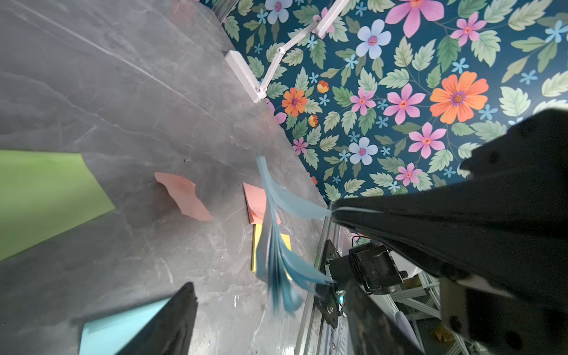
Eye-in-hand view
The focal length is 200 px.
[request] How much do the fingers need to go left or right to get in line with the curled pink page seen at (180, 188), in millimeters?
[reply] Looks like 121mm to the left.
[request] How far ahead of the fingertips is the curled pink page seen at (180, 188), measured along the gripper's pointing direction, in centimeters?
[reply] The curled pink page seen at (180, 188) is 16.2cm ahead.
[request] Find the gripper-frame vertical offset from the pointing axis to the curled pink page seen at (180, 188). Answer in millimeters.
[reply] The gripper's vertical error to the curled pink page seen at (180, 188), expressed in its own frame, is 38mm down.
